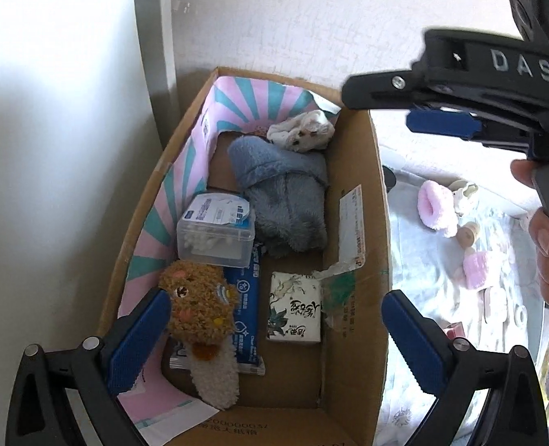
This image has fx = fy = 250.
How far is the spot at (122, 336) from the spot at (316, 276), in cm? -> 21.2cm
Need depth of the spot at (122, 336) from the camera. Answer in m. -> 0.068m
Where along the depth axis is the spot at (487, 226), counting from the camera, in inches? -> 13.2in
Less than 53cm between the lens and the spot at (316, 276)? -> yes
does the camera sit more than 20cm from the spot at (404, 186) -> yes
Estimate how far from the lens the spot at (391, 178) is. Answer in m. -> 0.316m
